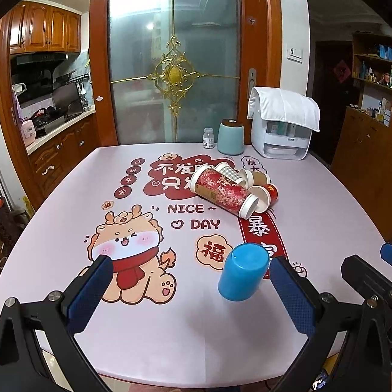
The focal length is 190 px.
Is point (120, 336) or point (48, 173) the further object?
point (48, 173)

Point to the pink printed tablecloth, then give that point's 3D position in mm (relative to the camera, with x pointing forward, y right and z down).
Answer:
[160, 316], at (262, -59, 204)

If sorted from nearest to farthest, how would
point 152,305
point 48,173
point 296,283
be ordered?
point 296,283
point 152,305
point 48,173

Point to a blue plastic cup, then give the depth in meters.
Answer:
[243, 271], 0.237 meters

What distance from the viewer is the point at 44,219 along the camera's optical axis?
431 mm

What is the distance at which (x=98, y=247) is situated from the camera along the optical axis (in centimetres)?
37.2

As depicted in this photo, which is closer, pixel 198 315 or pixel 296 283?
pixel 296 283

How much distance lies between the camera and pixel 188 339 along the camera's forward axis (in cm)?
23.2

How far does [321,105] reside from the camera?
2258 mm

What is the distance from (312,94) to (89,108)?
3.561 meters

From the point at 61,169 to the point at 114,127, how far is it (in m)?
1.061

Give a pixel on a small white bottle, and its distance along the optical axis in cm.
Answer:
(208,138), 78.8 cm

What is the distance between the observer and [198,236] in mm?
411

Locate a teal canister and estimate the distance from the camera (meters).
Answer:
(230, 137), 0.718 meters

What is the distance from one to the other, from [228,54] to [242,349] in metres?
1.002

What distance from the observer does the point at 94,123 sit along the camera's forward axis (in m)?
2.010

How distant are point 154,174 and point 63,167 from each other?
142.2 cm

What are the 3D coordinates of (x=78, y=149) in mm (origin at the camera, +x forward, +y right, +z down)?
(1709, -1283, -527)

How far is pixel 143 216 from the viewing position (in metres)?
0.457

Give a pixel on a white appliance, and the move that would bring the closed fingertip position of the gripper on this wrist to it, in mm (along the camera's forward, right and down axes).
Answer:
(282, 126), offset (562, 375, -336)

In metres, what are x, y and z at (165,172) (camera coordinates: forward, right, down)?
(0.640, -0.106, -0.083)

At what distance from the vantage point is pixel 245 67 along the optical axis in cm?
68.0
